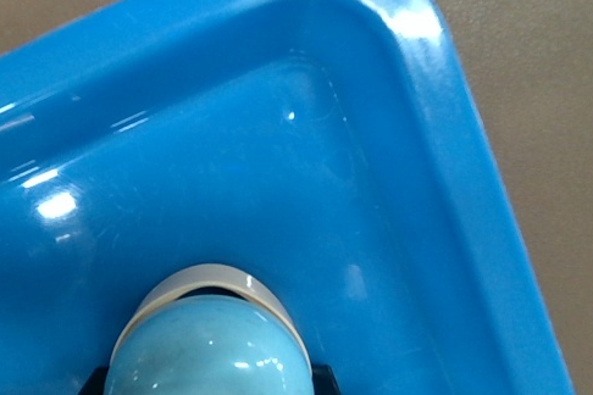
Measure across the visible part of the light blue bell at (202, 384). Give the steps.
Real span ≈ 5.4 cm
Endpoints: (105, 384), (312, 384)
Apparent span = 312 - 105 = 207 px
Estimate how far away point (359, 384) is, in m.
0.16
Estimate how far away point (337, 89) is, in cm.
14.1
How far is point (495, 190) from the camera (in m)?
0.12
